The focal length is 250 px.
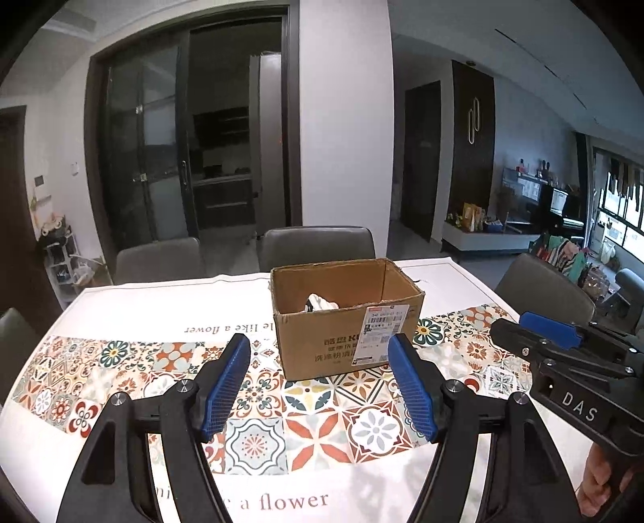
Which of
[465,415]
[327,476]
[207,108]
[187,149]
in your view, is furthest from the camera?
[207,108]

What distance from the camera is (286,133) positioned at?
127.4cm

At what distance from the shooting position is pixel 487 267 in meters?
2.265

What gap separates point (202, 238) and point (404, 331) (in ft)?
10.567

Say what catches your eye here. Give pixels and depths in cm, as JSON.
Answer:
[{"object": "cardboard box", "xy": [345, 317], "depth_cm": 34.5}]

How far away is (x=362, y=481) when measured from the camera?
0.778 feet

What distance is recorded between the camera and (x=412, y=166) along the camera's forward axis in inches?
121.35

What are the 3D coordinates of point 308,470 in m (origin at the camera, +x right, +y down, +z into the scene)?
(-0.015, 0.265, 0.256)

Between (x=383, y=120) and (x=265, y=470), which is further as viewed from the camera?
(x=383, y=120)

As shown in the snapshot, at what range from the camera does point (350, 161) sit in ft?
4.528

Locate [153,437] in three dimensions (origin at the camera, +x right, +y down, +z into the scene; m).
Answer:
(-0.266, 0.264, 0.265)

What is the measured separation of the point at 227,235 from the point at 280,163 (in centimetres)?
195.5

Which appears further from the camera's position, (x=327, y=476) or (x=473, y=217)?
(x=473, y=217)

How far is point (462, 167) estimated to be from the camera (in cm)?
220.3

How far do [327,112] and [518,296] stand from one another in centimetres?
132.0

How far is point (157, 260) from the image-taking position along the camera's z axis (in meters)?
0.712

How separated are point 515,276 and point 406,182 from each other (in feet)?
10.222

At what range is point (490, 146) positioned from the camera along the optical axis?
207.7 cm
